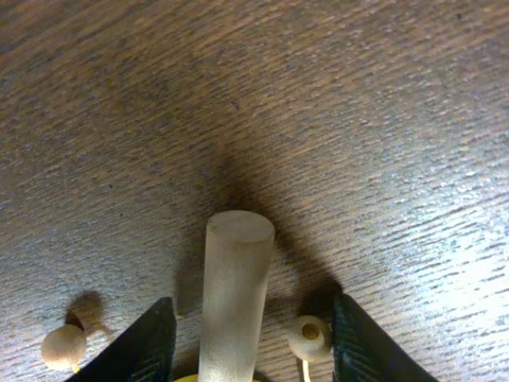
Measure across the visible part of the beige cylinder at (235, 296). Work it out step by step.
Physical size ≈ 1.4 cm
Endpoints: (204, 295), (264, 298)
Size in the image = √((264 − 204)² + (298 − 295)²) = 60 px
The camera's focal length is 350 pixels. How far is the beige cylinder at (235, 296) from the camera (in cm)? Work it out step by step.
Depth = focal length × physical size ÷ size in the image = 350 × 1.4 ÷ 60 = 8.2 cm
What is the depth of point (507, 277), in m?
0.091
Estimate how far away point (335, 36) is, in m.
0.075
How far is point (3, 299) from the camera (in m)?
0.102
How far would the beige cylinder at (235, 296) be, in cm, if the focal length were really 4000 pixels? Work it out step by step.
Depth = focal length × physical size ÷ size in the image = 4000 × 1.4 ÷ 60 = 93.3 cm
